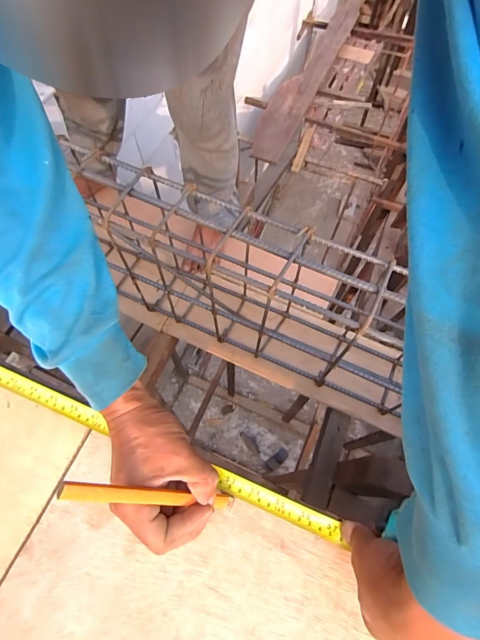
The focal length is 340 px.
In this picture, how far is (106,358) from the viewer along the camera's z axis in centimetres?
28.4

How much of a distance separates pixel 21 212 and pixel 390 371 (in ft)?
2.637

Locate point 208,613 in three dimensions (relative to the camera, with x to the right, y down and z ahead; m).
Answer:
(-0.027, 0.249, 0.288)

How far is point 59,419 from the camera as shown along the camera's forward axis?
0.352 meters

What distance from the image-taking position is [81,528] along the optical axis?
1.030 feet

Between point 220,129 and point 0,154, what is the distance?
42.0 centimetres

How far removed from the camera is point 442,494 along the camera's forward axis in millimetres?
149

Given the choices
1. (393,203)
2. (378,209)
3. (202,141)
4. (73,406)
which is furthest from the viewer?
(378,209)

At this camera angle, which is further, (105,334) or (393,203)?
(393,203)

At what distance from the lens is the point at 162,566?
302 mm

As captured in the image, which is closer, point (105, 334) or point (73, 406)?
point (105, 334)

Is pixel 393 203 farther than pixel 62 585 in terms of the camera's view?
Yes

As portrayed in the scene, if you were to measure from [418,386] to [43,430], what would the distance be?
13.93 inches

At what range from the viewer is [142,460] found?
0.892ft

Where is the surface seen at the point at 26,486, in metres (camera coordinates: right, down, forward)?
(-0.206, 0.161, 0.327)

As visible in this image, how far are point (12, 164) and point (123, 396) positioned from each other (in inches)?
7.79

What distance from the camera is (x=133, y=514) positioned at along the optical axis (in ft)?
0.854

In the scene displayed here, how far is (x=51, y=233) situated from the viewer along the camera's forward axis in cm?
26.9

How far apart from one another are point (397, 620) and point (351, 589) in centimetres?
13.1

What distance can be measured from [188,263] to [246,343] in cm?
28.0

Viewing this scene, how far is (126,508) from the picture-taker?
0.858 feet

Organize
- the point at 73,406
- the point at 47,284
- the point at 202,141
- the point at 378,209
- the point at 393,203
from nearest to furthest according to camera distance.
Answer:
the point at 47,284 → the point at 73,406 → the point at 202,141 → the point at 393,203 → the point at 378,209

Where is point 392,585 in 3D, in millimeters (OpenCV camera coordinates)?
(88, 154, 197)
